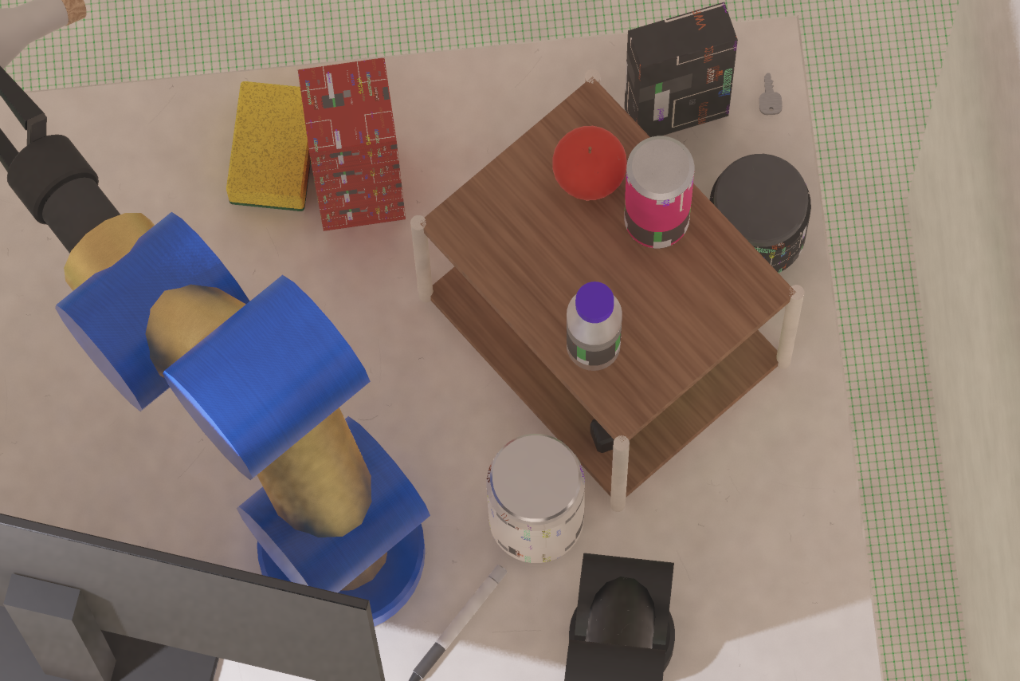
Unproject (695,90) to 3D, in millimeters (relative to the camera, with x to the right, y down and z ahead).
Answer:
(157, -212, 3488)

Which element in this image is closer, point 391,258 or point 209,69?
point 391,258

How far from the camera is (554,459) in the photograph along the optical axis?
335.1 centimetres

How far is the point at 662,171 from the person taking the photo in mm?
3211

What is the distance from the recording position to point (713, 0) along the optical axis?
4253mm

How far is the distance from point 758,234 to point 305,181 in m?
0.398

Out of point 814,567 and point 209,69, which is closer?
point 814,567

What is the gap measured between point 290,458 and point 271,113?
492 mm

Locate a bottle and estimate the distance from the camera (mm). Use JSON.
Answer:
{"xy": [594, 327], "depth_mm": 3208}

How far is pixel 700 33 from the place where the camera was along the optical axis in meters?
3.399

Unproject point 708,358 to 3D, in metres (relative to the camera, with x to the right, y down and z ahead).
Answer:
(0.160, 0.014, 3.308)

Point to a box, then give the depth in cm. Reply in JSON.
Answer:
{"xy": [352, 143], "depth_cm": 335.5}

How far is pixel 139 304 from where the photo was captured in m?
3.152

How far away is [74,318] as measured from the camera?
3155 mm

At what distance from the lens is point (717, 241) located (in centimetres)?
333.5

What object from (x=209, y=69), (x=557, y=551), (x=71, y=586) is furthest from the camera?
(x=209, y=69)

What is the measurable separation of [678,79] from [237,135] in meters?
0.391

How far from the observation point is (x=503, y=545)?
11.324 feet

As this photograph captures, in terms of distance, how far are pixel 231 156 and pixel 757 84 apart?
1.520 feet
